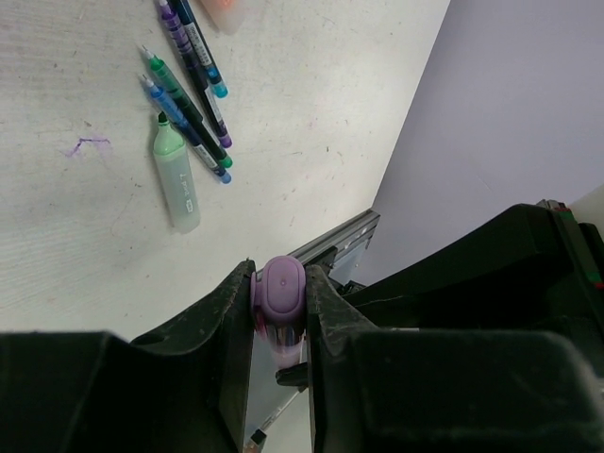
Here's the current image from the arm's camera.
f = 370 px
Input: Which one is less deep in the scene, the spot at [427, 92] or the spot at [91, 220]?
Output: spot at [91, 220]
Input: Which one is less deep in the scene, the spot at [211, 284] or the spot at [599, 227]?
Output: spot at [599, 227]
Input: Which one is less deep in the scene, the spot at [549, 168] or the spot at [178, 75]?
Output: spot at [178, 75]
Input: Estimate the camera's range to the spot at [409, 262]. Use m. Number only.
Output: 0.821
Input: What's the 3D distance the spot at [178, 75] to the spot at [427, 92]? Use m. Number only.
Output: 0.570
